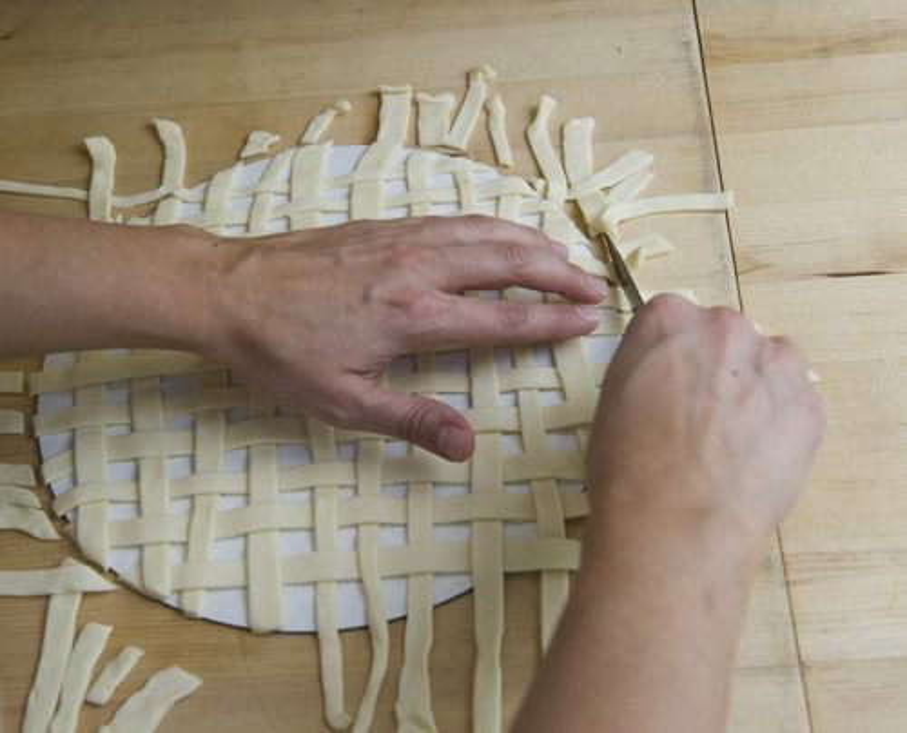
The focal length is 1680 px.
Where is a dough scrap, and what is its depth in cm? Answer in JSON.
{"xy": [470, 107], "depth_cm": 72.4}
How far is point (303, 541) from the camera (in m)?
0.620
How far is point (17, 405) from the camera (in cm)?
66.9
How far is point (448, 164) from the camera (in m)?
0.696
